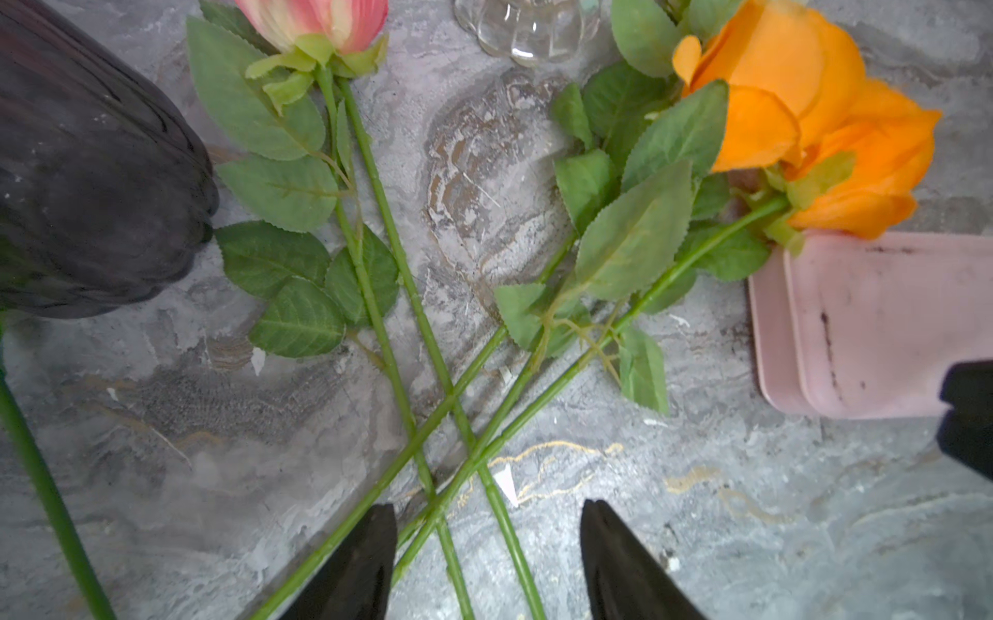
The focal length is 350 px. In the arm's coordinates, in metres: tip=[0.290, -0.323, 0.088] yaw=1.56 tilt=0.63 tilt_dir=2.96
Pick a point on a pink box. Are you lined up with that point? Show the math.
Pink box: at (867, 313)
Spot straight below the gripper: (471, 459)
Gap right in the image ≈ 0.193 m
Gap up in the image ≈ 0.062 m
Image right, in the arm's axes = (cos(yaw), sin(yaw)) = (cos(1.56), sin(1.56)) = (0.011, 1.000)
Image up, in the arm's axes = (-sin(yaw), cos(yaw)) = (-1.000, 0.011)
Move = gap right × image right + gap up × image up = 0.193 × (0.011, 1.000) + 0.062 × (-1.000, 0.011) = (-0.060, 0.194) m
Target = tip + move = (0.290, -0.323) + (-0.060, 0.194) = (0.230, -0.129) m
Length of the move = √((-0.060)² + 0.194²) = 0.203 m
Lined up (within 0.02 m)? 0.203 ≥ 0.02, so no
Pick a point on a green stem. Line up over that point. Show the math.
Green stem: at (525, 577)
Spot straight below the gripper: (471, 459)
Gap right in the image ≈ 0.027 m
Gap up in the image ≈ -0.052 m
Image right, in the arm's axes = (cos(yaw), sin(yaw)) = (cos(1.56), sin(1.56)) = (0.011, 1.000)
Image up, in the arm's axes = (-sin(yaw), cos(yaw)) = (-1.000, 0.011)
Move = gap right × image right + gap up × image up = 0.027 × (0.011, 1.000) + (-0.052) × (-1.000, 0.011) = (0.052, 0.026) m
Target = tip + move = (0.290, -0.323) + (0.052, 0.026) = (0.342, -0.297) m
Length of the move = √(0.052² + 0.026²) = 0.058 m
Already lined up (within 0.02 m)? 0.058 ≥ 0.02, so no
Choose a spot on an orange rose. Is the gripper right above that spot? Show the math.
Orange rose: at (887, 130)
Spot straight below the gripper: (471, 459)
Gap right in the image ≈ 0.176 m
Gap up in the image ≈ 0.132 m
Image right, in the arm's axes = (cos(yaw), sin(yaw)) = (cos(1.56), sin(1.56)) = (0.011, 1.000)
Image up, in the arm's axes = (-sin(yaw), cos(yaw)) = (-1.000, 0.011)
Move = gap right × image right + gap up × image up = 0.176 × (0.011, 1.000) + 0.132 × (-1.000, 0.011) = (-0.130, 0.177) m
Target = tip + move = (0.290, -0.323) + (-0.130, 0.177) = (0.160, -0.146) m
Length of the move = √((-0.130)² + 0.177²) = 0.220 m
Lined up (within 0.02 m)? 0.220 ≥ 0.02, so no
